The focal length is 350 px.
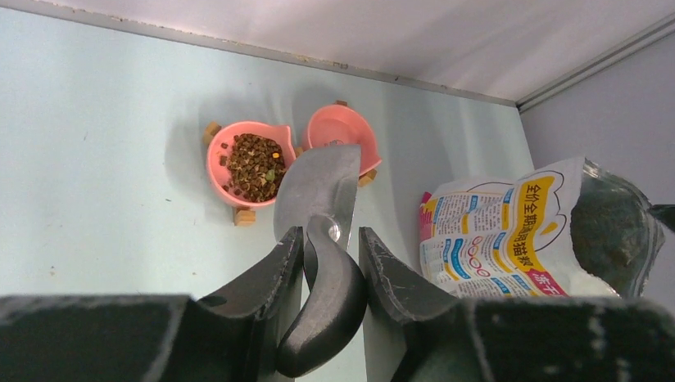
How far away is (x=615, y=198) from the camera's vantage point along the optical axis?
1.462 ft

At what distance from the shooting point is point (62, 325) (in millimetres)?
32

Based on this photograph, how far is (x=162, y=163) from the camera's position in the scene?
19.38 inches

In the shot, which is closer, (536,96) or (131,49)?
(131,49)

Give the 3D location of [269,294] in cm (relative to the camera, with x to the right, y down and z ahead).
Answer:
(-1.5, 2.3, 7.8)

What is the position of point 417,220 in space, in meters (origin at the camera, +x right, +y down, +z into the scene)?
(0.152, 0.056, 0.671)

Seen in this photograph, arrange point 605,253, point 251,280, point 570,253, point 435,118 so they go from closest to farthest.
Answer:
1. point 251,280
2. point 570,253
3. point 605,253
4. point 435,118

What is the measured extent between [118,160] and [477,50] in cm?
67.4

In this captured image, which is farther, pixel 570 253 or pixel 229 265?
pixel 229 265

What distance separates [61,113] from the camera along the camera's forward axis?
453mm

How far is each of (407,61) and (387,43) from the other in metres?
0.08

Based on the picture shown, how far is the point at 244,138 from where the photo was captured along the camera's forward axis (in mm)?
523

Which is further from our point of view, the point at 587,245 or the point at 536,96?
the point at 536,96

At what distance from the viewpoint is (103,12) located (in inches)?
19.99

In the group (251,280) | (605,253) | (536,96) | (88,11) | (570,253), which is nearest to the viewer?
(251,280)

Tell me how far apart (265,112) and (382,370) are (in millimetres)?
554

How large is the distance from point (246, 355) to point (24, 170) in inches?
20.31

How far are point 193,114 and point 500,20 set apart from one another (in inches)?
21.95

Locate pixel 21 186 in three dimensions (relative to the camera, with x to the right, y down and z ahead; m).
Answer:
(-0.373, -0.005, 0.412)

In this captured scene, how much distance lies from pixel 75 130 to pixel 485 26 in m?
0.68

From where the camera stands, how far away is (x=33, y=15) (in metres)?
0.47

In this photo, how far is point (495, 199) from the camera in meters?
0.51

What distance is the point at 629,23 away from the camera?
68.8 cm
